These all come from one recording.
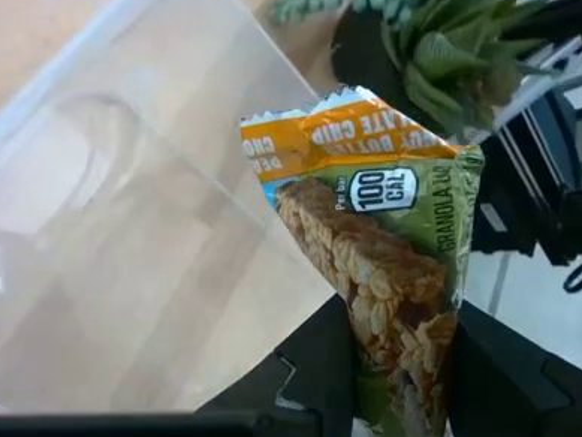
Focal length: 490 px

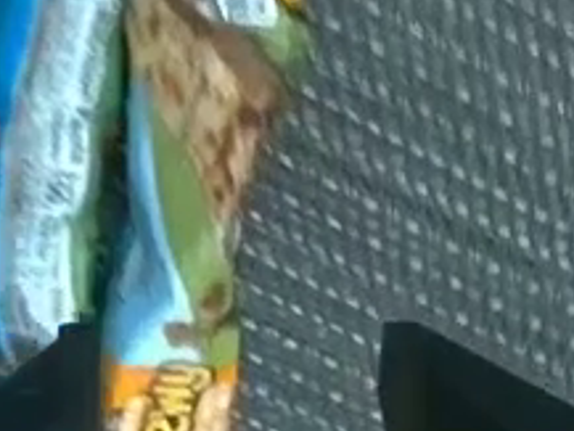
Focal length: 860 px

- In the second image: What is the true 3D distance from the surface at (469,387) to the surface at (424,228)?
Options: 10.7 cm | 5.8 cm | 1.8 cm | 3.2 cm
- 10.7 cm
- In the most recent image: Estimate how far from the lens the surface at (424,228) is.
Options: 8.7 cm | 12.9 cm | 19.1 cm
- 19.1 cm
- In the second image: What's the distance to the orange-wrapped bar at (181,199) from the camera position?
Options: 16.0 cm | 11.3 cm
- 16.0 cm
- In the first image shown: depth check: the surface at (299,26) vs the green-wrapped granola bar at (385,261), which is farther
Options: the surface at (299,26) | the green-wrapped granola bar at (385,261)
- the surface at (299,26)
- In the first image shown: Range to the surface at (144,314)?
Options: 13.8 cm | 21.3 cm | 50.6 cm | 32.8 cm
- 21.3 cm
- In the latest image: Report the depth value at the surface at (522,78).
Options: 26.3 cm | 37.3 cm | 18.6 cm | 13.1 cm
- 18.6 cm
